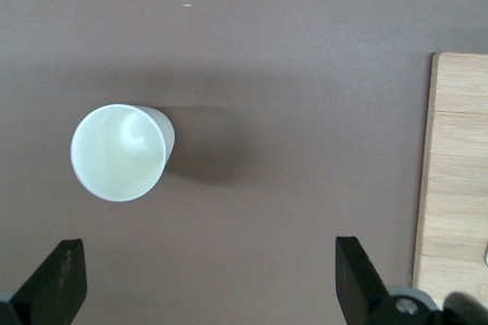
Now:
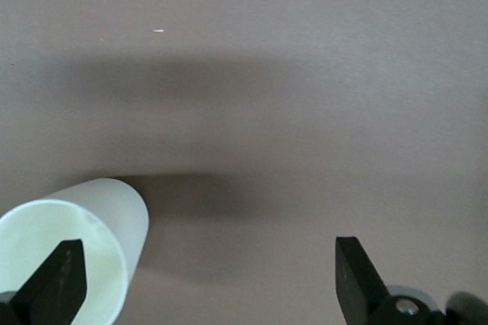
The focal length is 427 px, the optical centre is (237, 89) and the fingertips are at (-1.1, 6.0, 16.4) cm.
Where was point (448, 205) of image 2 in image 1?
[384, 134]
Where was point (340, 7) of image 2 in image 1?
out of view
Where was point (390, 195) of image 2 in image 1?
[344, 126]
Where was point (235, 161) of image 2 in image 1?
[237, 99]
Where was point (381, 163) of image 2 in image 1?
[338, 102]
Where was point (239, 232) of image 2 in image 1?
[238, 149]
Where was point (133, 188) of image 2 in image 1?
[165, 115]
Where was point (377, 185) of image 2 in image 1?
[335, 118]
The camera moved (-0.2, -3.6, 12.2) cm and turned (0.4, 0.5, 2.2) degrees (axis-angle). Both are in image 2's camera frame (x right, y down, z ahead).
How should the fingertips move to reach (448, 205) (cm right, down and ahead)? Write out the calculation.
Same point in image 1: (384, 134)
Lens distortion: small
With the camera's turn undone = (384, 134) rotated by (-0.4, -0.5, -2.2) degrees = (382, 131)
Shift in y = 131 − 205 = -74 px
Pixels from centre = 131 − 89 = 42 px
Depth = (focal length × move down − pixels from centre × move ahead) / shift = (427 × (-3.6) − 42 × 12.2) / (-74) = (-1537.2 − 512.4) / (-74) = -2049.6 / (-74) = 27.7 cm
Right of the camera = (x − centre x) × depth / focal length = (448 − 237) × 27.7 / 427 = 13.7 cm
Down from the camera = (y − centre y) × depth / focal length = (205 − 89) × 27.7 / 427 = 7.5 cm
From the fingertips = (right, down, depth) − fingertips = (13.7, 7.5, 27.7) − (-1.1, 6.0, 16.4) = (14.8, 1.5, 11.3) cm
Between the fingers? no
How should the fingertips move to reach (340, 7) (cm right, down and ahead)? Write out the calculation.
Same point in image 1: out of view, so can't triangulate
Depth ≈ 27.1 cm
Right of the camera = (x − centre x) × depth / focal length = (340 − 237) × 27.1 / 427 = 6.5 cm
Down from the camera = (y − centre y) × depth / focal length = (7 − 89) × 27.1 / 427 = -5.2 cm
From the fingertips = (right, down, depth) − fingertips = (6.5, -5.2, 27.1) − (-1.1, 6.0, 16.4) = (7.6, -11.2, 10.7) cm
Between the fingers? no
